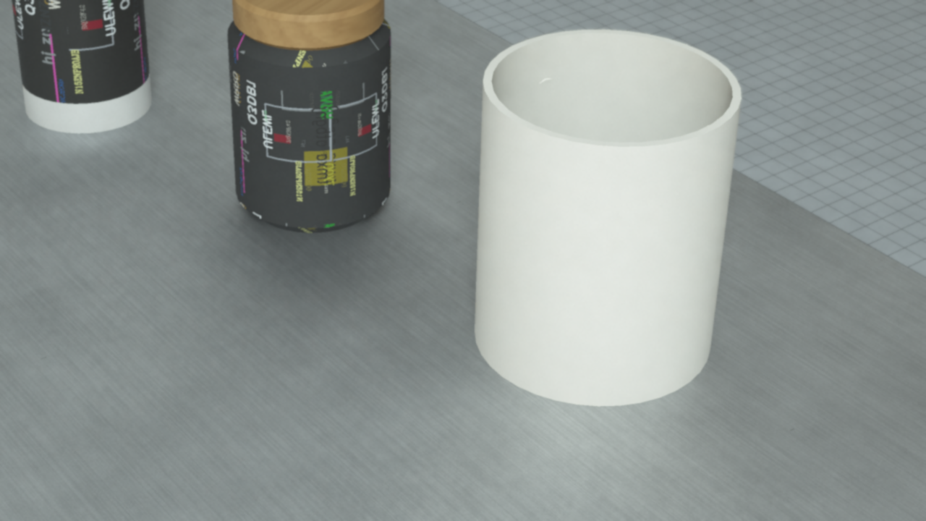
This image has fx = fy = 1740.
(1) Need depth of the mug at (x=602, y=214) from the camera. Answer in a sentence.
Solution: That's 58.5cm.
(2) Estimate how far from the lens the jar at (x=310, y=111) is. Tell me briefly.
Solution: 68.6cm.
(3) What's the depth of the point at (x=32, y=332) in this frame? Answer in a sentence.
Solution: I'd estimate 65.9cm.
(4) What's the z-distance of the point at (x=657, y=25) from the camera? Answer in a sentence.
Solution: The camera is 241.3cm from the point at (x=657, y=25).
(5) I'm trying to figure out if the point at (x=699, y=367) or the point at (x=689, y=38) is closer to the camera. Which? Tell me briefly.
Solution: Looks like the point at (x=699, y=367).
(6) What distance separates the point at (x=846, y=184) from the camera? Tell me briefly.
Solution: Depth: 205.3cm.
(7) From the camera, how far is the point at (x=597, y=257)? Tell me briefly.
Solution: 59.5cm.
